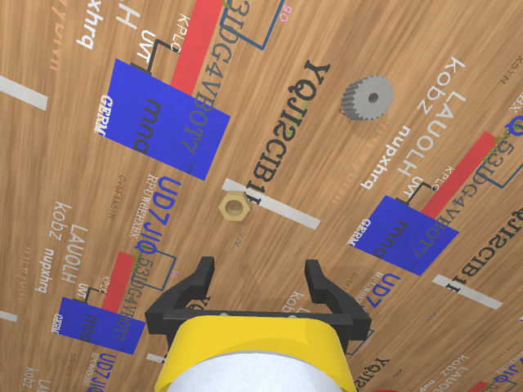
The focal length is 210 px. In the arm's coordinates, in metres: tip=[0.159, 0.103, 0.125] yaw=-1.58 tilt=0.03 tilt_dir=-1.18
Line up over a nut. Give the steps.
Nut: at (233, 213)
Going straight down, the gripper lands at: (259, 227)
Gap right in the picture ≈ -0.026 m
Gap up in the picture ≈ 0.019 m
Picture right, in the arm's axes = (cos(yaw), sin(yaw)) = (cos(-1.58), sin(-1.58)) = (-0.009, -1.000)
Picture up, in the arm's axes = (-sin(yaw), cos(yaw)) = (1.000, -0.009)
Move = gap right × picture right + gap up × picture up = -0.026 × (-0.009, -1.000) + 0.019 × (1.000, -0.009) = (0.019, 0.026) m
Target = tip + move = (0.159, 0.103) + (0.019, 0.026) = (0.178, 0.129) m
Distance to move = √(0.019² + 0.026²) = 0.032 m
Lined up before the move (within 0.02 m)? 0.032 ≥ 0.02, so no
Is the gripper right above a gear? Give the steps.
Gear: at (360, 98)
Going straight down, the gripper lands at: (259, 227)
Gap right in the picture ≈ 0.073 m
Gap up in the picture ≈ 0.122 m
Picture right, in the arm's axes = (cos(yaw), sin(yaw)) = (cos(-1.58), sin(-1.58)) = (-0.009, -1.000)
Picture up, in the arm's axes = (-sin(yaw), cos(yaw)) = (1.000, -0.009)
Move = gap right × picture right + gap up × picture up = 0.073 × (-0.009, -1.000) + 0.122 × (1.000, -0.009) = (0.121, -0.074) m
Target = tip + move = (0.159, 0.103) + (0.121, -0.074) = (0.280, 0.029) m
Distance to move = √(0.121² + (-0.074)²) = 0.142 m
Lined up (within 0.02 m)? 0.142 ≥ 0.02, so no
